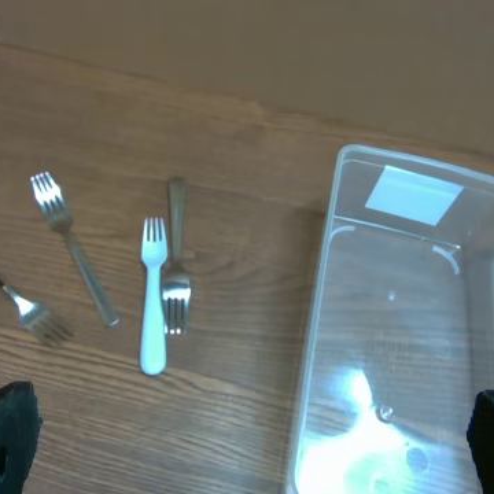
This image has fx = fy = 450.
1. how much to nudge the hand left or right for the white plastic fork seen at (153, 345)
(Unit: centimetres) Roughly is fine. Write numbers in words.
nine centimetres left
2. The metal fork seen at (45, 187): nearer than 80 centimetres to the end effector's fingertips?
yes
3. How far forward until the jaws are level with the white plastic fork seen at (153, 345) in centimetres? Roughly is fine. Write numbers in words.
twenty-four centimetres
